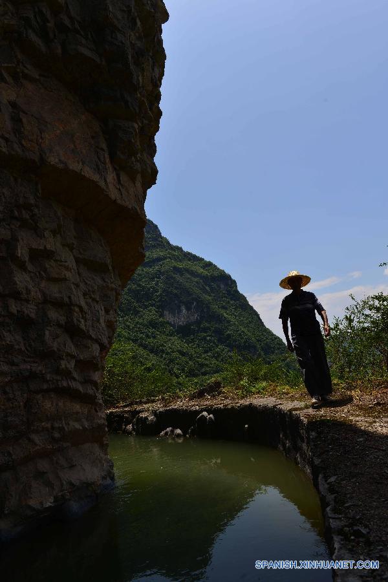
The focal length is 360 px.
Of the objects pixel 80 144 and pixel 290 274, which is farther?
pixel 290 274

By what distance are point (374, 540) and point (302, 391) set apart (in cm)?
626

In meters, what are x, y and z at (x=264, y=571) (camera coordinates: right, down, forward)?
(0.46, 1.84, 2.39)

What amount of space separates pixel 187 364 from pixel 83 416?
46674 millimetres

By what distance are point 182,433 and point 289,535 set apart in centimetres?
615

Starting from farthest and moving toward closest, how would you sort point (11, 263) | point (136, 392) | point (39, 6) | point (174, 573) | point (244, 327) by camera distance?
point (244, 327) > point (136, 392) > point (39, 6) > point (11, 263) > point (174, 573)

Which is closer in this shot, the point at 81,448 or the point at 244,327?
the point at 81,448

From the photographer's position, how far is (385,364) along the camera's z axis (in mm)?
8539

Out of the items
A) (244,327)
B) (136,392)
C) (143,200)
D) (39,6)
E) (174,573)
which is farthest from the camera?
(244,327)

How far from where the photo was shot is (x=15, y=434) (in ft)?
11.3

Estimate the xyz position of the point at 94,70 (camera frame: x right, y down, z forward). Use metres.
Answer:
(-1.44, -3.19, 5.25)

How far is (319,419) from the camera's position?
14.9ft

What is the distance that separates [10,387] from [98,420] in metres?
1.47

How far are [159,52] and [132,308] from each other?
6536 cm

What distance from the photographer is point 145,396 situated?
15.8 m

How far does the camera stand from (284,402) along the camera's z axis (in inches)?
261

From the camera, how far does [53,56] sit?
4.81 metres

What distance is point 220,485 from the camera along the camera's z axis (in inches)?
176

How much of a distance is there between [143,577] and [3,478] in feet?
5.41

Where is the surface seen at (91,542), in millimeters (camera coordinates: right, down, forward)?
(-873, 2141, 3092)

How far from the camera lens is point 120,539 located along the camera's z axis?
10.1ft

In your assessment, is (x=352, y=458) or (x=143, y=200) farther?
(x=143, y=200)

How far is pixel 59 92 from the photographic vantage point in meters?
4.96
